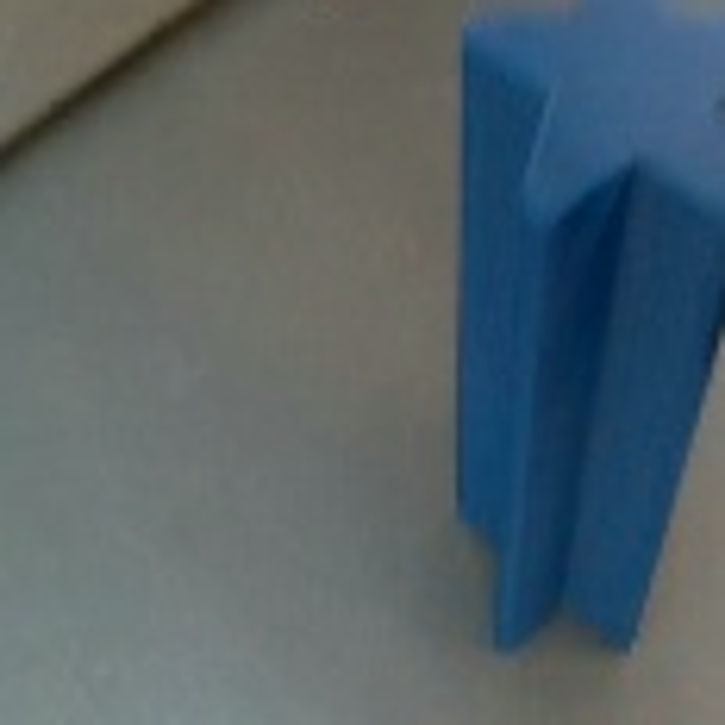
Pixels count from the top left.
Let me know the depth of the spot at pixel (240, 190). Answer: 25.6 centimetres
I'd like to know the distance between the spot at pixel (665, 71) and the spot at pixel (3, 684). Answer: 15.4 centimetres
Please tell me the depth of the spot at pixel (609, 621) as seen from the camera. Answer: 18.8 centimetres
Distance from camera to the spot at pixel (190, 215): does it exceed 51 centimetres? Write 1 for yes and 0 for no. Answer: 0
